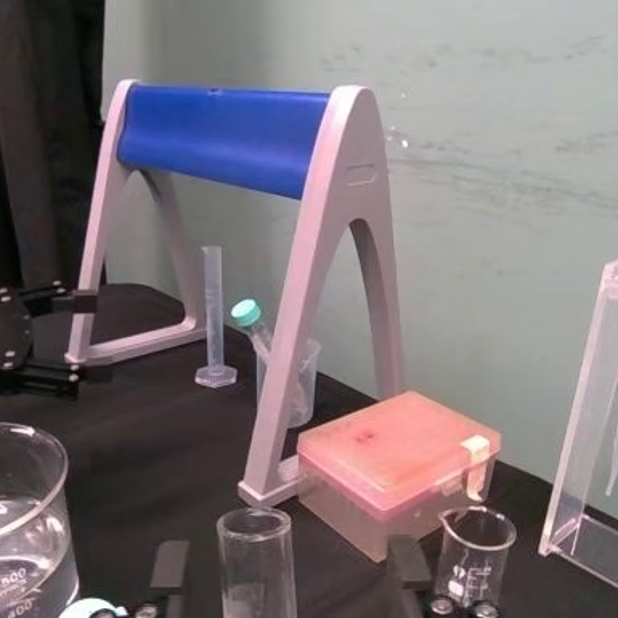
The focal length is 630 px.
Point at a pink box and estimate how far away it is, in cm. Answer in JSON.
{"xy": [382, 467], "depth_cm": 39.4}
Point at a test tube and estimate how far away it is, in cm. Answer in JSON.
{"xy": [215, 374], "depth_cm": 62.6}
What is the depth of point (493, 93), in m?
0.709
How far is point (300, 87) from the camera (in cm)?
94.5
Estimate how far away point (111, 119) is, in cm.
59.1
